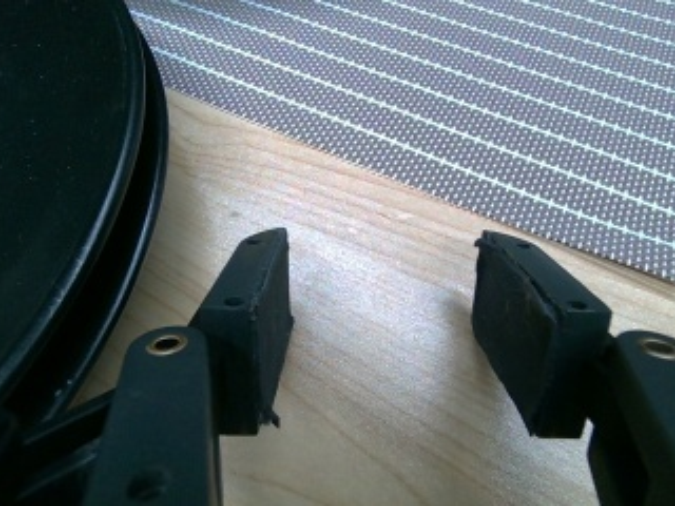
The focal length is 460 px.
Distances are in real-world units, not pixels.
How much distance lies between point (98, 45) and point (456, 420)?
0.120m

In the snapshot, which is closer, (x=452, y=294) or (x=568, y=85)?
(x=452, y=294)

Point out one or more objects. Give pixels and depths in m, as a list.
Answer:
- placemat [490, 117]: 0.142 m

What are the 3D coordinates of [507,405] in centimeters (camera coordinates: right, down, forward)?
(3.7, 3.4, 10.0)

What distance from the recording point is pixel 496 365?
86 millimetres

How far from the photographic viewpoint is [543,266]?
7.7 cm

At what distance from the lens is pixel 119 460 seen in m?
0.048

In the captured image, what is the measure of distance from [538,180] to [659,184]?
34mm

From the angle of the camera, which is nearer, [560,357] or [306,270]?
[560,357]

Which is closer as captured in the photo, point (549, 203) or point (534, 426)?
point (534, 426)

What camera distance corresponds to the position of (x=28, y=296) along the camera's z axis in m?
0.081

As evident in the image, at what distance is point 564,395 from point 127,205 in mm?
87

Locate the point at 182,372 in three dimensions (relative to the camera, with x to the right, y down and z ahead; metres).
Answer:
(-0.020, 0.016, 0.061)

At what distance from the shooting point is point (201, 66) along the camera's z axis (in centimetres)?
15.5

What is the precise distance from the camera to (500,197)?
0.127m

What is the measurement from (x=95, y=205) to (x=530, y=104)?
128mm

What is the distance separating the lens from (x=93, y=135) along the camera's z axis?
99 mm

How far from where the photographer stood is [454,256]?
0.388 ft
